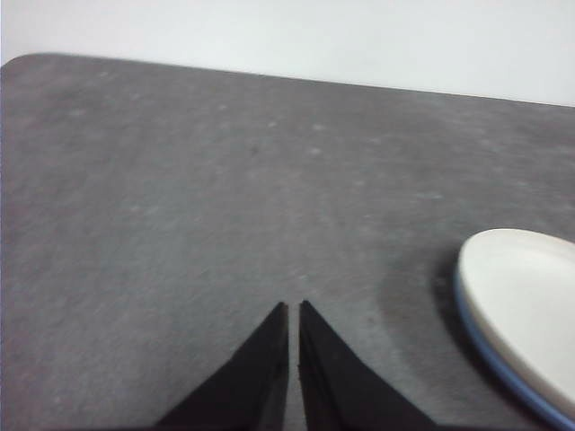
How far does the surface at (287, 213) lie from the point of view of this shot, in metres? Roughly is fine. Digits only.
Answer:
0.39
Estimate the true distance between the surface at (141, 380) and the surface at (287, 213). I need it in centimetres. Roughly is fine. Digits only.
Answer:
20
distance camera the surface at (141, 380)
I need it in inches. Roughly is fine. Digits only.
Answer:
9
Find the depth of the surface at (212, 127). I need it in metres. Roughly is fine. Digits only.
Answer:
0.51
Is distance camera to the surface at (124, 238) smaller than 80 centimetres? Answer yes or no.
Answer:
yes
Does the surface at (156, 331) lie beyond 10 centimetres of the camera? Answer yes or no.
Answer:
yes
